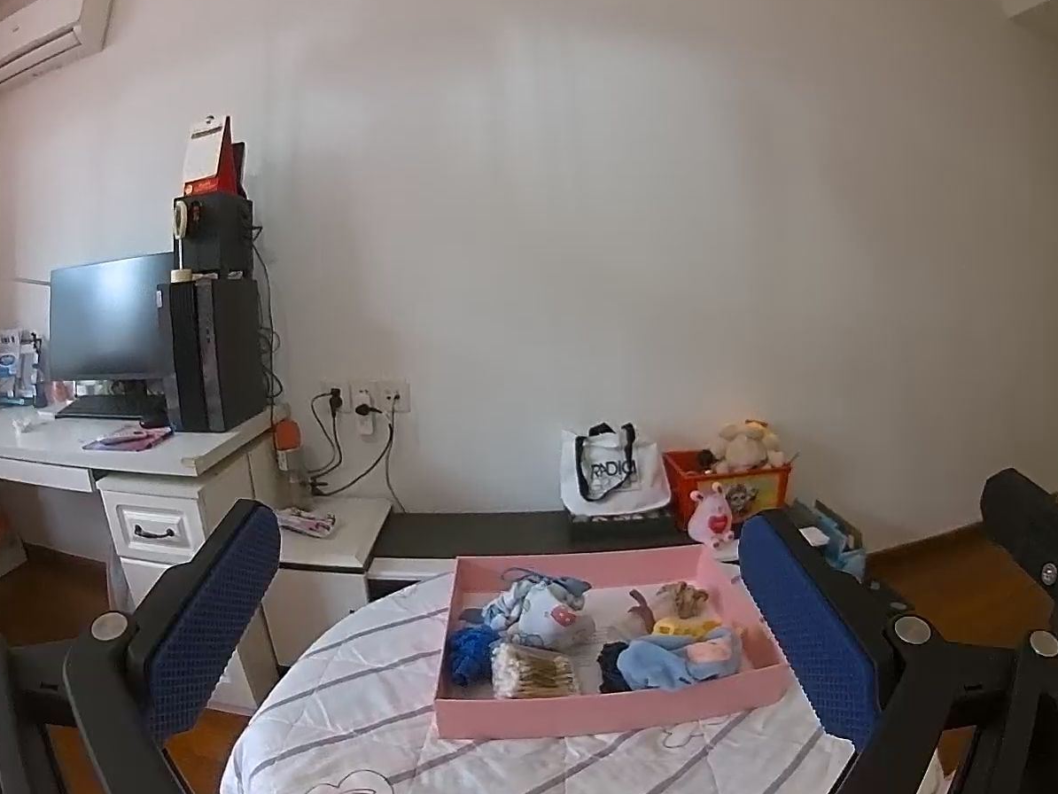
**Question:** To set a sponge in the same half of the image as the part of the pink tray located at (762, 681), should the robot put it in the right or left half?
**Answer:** Right.

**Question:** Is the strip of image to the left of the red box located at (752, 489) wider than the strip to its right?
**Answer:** Yes.

